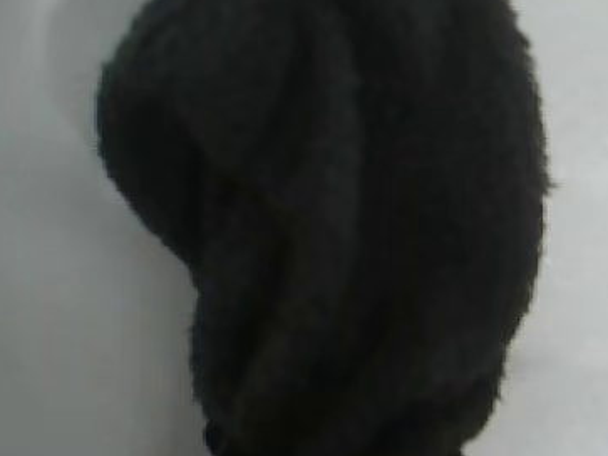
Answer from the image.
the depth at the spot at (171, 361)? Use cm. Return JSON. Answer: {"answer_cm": 13.5}
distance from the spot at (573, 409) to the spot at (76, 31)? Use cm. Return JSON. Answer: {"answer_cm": 9.6}
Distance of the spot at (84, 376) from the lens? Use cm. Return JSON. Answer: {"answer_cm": 13.6}
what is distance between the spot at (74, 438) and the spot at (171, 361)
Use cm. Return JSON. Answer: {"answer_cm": 2.0}
